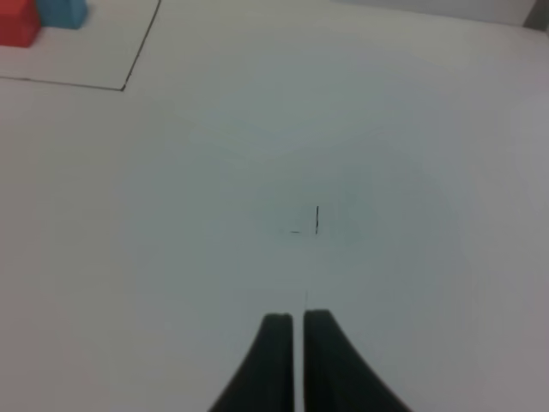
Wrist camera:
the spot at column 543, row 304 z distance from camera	39.3 centimeters.
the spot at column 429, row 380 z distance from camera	35.0 centimeters.
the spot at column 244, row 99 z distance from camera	52.6 centimeters.
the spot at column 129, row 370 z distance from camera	34.4 centimeters.
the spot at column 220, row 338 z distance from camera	36.1 centimeters.
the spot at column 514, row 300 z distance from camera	39.4 centimeters.
